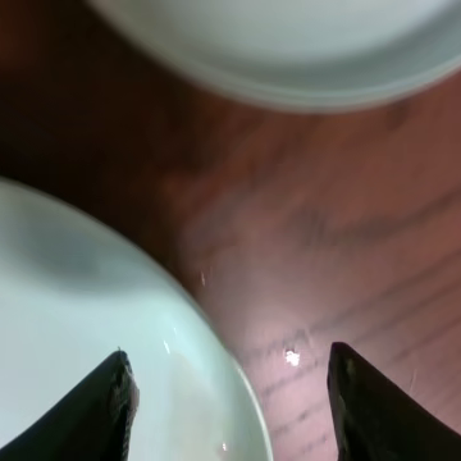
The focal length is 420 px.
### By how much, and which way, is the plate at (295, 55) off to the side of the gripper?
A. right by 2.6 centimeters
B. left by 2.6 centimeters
A

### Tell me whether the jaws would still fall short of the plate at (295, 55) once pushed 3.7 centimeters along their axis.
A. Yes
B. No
A

